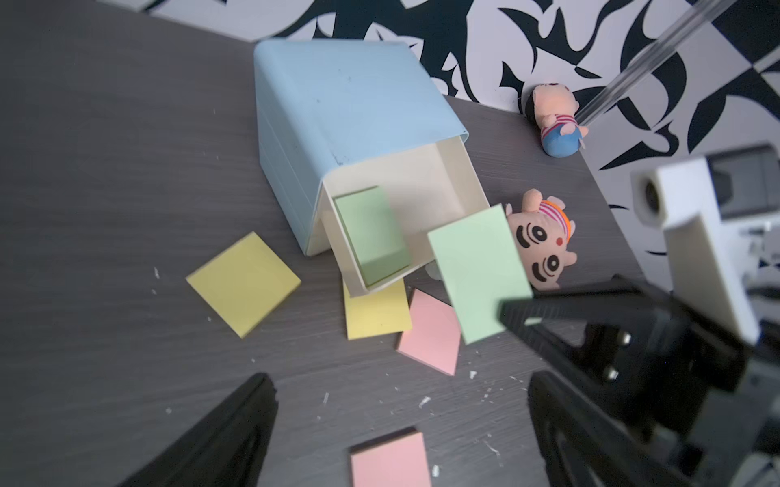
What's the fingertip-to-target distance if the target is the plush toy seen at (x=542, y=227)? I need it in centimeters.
~36.3 centimetres.
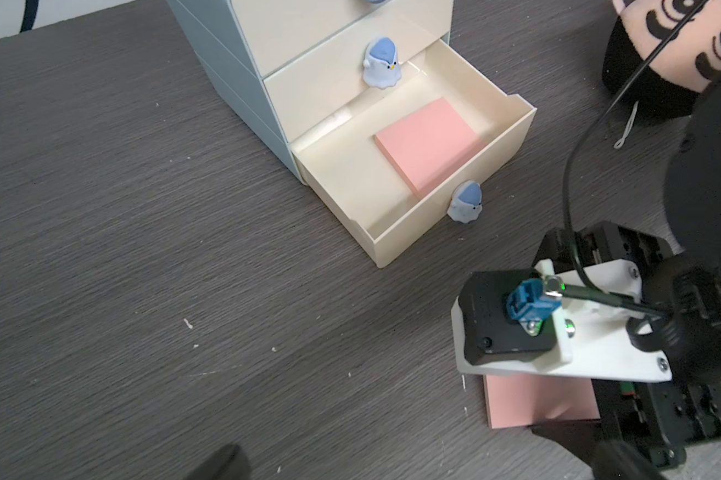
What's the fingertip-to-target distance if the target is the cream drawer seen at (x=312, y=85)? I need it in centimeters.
~22.7 centimetres.
